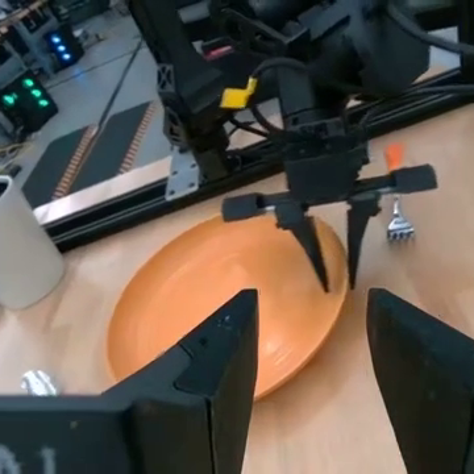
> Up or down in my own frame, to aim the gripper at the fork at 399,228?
Down
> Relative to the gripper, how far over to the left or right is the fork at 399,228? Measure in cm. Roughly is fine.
Right: 12 cm
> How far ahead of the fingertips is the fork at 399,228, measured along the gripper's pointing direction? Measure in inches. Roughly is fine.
Approximately 12 in
